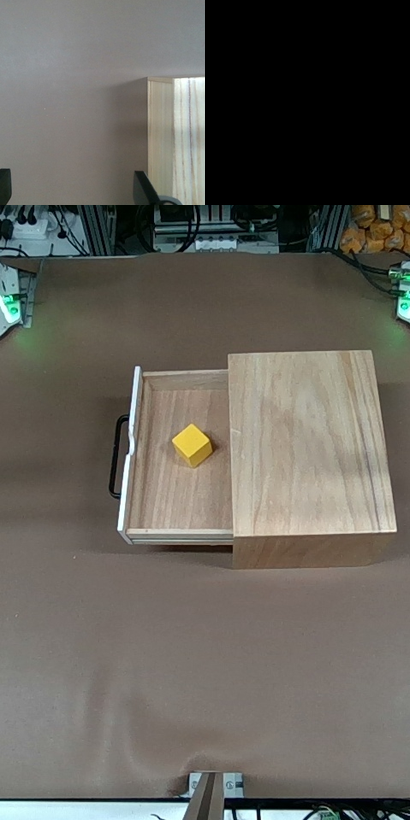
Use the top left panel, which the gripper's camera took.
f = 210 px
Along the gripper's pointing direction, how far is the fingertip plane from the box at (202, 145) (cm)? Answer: Still 24.4 cm.
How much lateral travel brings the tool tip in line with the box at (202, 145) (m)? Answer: From here, 0.242 m to the right.
